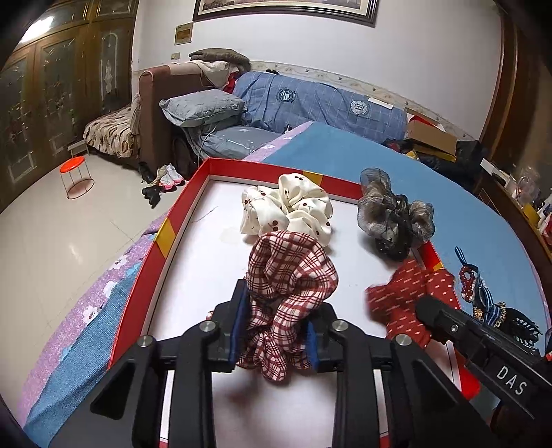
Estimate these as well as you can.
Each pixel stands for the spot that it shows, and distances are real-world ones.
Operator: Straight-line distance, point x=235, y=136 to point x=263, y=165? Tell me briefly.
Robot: roughly 1.26 m
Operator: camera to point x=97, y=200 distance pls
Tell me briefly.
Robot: 1.31 m from the camera.
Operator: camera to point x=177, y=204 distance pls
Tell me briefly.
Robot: 0.16 m or so.
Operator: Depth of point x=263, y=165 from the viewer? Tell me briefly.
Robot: Roughly 0.24 m from the viewpoint.
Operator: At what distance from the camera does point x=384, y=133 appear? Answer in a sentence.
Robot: That's 1.26 m.
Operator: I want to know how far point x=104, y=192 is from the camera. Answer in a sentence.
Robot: I'd say 1.39 m.
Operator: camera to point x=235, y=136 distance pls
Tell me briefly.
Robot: Roughly 1.33 m.
